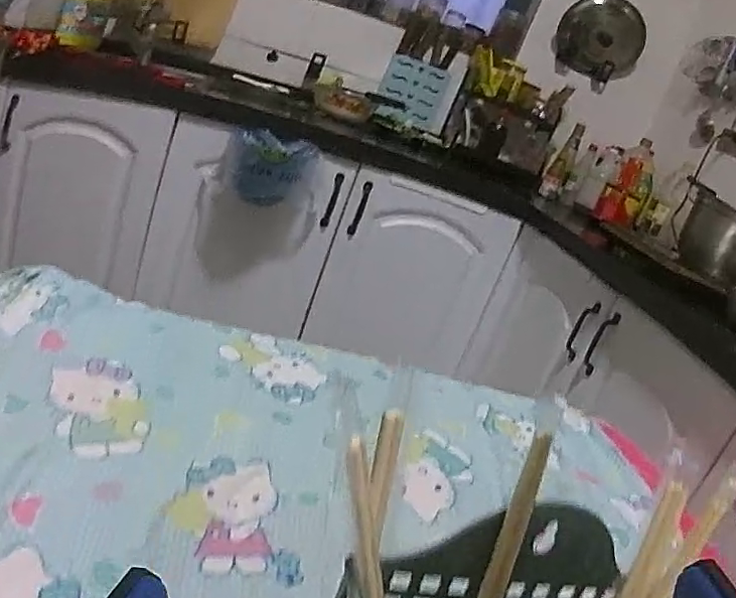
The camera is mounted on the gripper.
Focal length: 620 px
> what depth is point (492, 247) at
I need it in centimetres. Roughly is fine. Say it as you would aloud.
one hundred forty-five centimetres
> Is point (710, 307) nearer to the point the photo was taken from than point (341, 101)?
yes
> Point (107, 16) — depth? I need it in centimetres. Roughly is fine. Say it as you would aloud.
one hundred fifty centimetres
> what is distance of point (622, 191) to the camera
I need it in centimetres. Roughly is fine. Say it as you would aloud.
one hundred fifty-nine centimetres
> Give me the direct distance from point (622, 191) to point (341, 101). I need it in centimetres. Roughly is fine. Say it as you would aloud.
seventy-nine centimetres
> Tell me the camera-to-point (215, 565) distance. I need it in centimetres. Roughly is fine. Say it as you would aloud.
thirty-five centimetres
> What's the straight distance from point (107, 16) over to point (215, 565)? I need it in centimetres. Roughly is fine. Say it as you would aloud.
one hundred sixty-three centimetres
